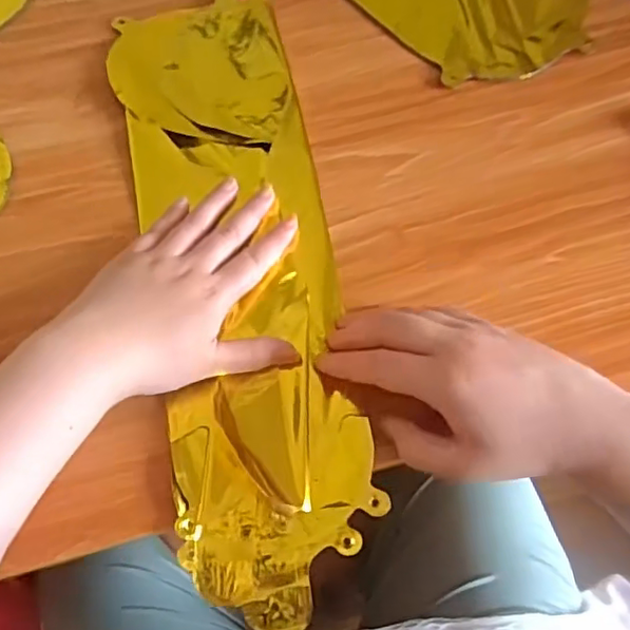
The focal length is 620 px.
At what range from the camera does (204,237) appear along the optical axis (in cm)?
39.8

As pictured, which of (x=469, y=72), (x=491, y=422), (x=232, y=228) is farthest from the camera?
(x=469, y=72)

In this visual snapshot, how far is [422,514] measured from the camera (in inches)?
24.37

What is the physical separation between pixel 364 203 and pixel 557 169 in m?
0.14

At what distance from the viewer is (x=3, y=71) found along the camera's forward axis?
0.45 metres

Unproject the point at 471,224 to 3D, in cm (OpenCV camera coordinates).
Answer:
(10.4, -6.0, 44.7)

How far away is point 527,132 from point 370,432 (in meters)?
0.25

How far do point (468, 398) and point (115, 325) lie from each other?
0.20m

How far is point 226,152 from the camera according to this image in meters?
0.44

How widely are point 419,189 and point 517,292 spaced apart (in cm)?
9.7

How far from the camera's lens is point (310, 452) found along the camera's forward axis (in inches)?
14.60

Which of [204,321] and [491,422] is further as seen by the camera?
[204,321]

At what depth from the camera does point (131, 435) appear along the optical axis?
359mm

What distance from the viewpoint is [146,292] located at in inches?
14.16

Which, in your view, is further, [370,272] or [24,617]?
[24,617]

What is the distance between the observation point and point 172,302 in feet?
1.19

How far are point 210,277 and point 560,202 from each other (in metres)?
0.25

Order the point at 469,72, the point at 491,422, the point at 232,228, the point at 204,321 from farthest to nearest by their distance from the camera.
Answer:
the point at 469,72 → the point at 232,228 → the point at 204,321 → the point at 491,422

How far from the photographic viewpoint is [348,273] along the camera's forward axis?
1.381 feet

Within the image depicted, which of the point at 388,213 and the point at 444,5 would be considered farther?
the point at 444,5

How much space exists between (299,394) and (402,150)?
0.629 feet

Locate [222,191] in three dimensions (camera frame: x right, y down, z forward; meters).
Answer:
(-0.063, -0.081, 0.421)

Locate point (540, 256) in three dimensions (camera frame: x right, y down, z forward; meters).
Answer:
(0.150, -0.037, 0.445)
